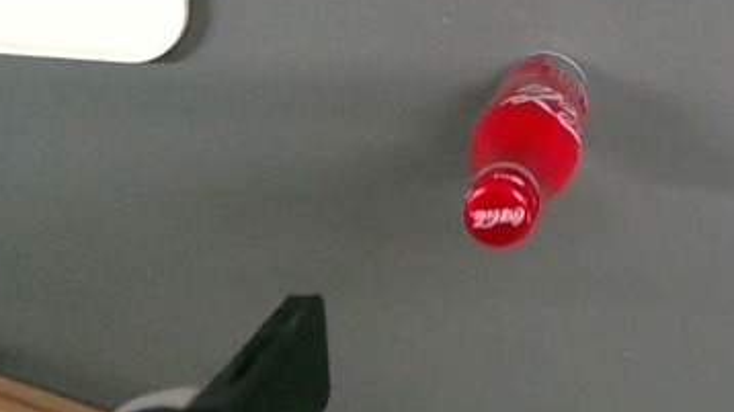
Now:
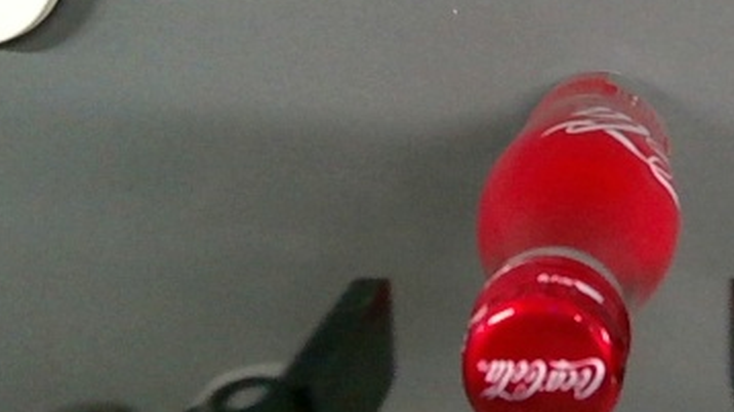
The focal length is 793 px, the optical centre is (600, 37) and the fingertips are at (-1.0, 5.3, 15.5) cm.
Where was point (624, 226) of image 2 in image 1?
[542, 153]
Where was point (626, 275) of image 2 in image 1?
[541, 178]
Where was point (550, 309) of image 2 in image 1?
[498, 191]
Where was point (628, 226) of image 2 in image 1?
[545, 152]
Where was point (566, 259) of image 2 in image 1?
[507, 169]
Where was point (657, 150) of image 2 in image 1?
[567, 108]
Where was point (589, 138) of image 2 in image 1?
[524, 106]
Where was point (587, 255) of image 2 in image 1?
[518, 167]
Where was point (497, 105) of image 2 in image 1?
[477, 78]
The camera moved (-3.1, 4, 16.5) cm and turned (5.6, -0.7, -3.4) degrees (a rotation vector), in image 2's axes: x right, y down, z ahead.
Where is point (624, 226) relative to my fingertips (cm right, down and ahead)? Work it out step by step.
Match in image 1: (542, 153)
Lens distortion: small
With the camera's turn undone = (542, 153) rotated by (-5.6, 0.7, 3.4) degrees = (541, 230)
Parallax in x = 541 − 624 = -83 px
Pixels from centre = 541 − 600 = -59 px
Depth = (focal length × move right − pixels from centre × move ahead) ÷ parallax = (793 × (-3.1) − (-59) × 16.5) ÷ (-83) = (-2458.3 − (-973.5)) ÷ (-83) = -1484.8 ÷ (-83) = 17.9 cm
Right of the camera = (x − centre x) × depth ÷ focal length = (624 − 600) × 17.9 ÷ 793 = 0.5 cm
Down from the camera = (y − centre y) × depth ÷ focal length = (226 − 37) × 17.9 ÷ 793 = 4.3 cm
From the fingertips = (right, down, depth) − fingertips = (0.5, 4.3, 17.9) − (-1.0, 5.3, 15.5) = (1.5, -1.0, 2.4) cm
Between the fingers? no
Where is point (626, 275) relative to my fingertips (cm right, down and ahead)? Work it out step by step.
Match in image 1: (541, 178)
Lens distortion: small
With the camera's turn undone = (541, 178) rotated by (-5.6, 0.7, 3.4) degrees = (539, 256)
Parallax in x = 539 − 626 = -87 px
Pixels from centre = 539 − 600 = -61 px
Depth = (focal length × move right − pixels from centre × move ahead) ÷ parallax = (793 × (-3.1) − (-61) × 16.5) ÷ (-87) = (-2458.3 − (-1006.5)) ÷ (-87) = -1451.8 ÷ (-87) = 16.7 cm
Right of the camera = (x − centre x) × depth ÷ focal length = (626 − 600) × 16.7 ÷ 793 = 0.5 cm
Down from the camera = (y − centre y) × depth ÷ focal length = (275 − 37) × 16.7 ÷ 793 = 5.0 cm
From the fingertips = (right, down, depth) − fingertips = (0.5, 5.0, 16.7) − (-1.0, 5.3, 15.5) = (1.5, -0.3, 1.2) cm
Between the fingers? maybe
